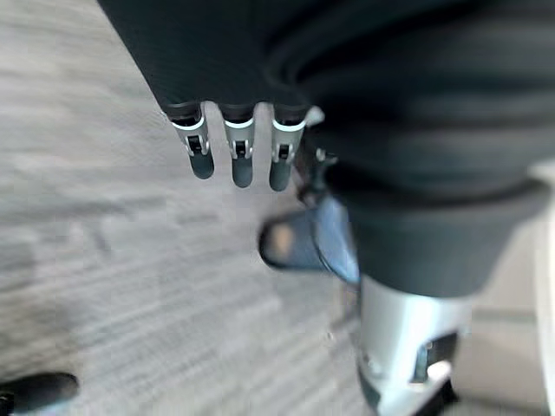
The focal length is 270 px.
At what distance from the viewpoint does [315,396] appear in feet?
2.767

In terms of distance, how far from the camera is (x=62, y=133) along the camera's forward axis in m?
0.526

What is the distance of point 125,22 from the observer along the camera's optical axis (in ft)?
0.218

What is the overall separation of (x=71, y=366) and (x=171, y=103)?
602 millimetres

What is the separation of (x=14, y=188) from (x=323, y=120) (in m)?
0.628

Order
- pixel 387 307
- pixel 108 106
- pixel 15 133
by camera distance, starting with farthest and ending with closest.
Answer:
pixel 108 106, pixel 15 133, pixel 387 307

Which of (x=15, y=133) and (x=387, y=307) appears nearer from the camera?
(x=387, y=307)

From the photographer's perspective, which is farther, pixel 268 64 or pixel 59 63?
pixel 59 63

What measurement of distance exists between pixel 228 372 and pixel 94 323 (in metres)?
0.327

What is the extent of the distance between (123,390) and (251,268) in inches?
14.76

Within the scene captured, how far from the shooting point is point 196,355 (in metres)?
0.633

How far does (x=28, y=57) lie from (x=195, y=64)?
2.238ft

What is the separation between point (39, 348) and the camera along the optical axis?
0.469 meters

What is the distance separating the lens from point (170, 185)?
2.103 ft

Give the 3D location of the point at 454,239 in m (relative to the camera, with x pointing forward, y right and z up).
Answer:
(0.067, 0.042, -0.004)

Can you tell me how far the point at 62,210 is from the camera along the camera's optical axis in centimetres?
51.4

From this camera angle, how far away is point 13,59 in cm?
49.1

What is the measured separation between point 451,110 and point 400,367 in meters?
0.112

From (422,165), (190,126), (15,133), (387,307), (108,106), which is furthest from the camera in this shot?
(108,106)

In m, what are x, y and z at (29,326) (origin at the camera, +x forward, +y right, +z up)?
(0.465, -0.436, -0.177)

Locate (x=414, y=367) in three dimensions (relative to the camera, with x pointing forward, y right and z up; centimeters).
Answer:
(12.3, 5.9, -6.5)

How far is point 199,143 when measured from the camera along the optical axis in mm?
155
